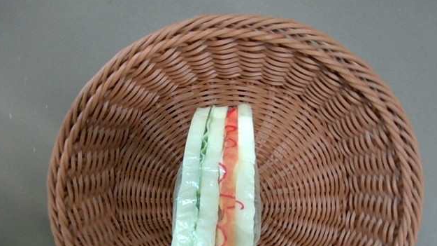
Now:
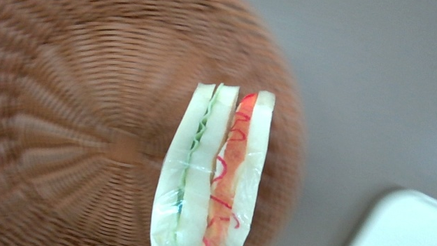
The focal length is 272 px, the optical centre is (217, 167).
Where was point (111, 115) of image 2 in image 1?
hidden
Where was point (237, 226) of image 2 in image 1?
moved
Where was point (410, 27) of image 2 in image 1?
out of view
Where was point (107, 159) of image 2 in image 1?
hidden
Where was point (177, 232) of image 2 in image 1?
moved
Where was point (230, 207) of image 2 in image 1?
moved
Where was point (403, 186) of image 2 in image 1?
out of view
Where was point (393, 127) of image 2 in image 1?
out of view
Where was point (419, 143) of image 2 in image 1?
out of view
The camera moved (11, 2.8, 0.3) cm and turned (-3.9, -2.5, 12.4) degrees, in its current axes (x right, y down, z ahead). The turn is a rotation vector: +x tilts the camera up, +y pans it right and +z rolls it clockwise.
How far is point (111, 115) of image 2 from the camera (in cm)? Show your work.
In image 1: hidden, so can't triangulate
Depth by eye: about 25.1 cm
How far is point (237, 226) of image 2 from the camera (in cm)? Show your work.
In image 1: it moved, so can't triangulate
Depth by eye: about 12.0 cm
